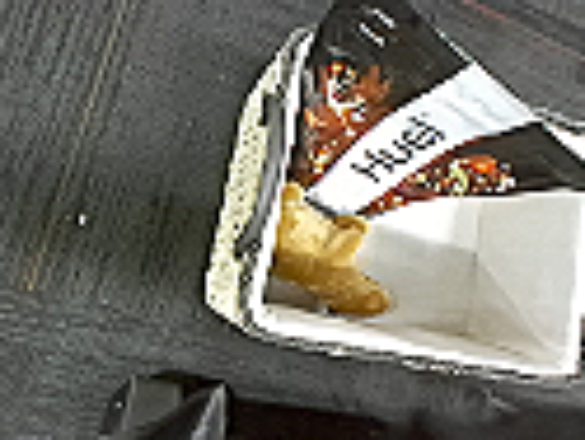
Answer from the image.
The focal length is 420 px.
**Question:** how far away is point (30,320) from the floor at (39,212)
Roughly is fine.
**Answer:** 118 mm

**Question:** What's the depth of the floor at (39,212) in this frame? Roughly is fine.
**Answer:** 450 mm

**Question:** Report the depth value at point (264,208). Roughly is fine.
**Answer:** 330 mm

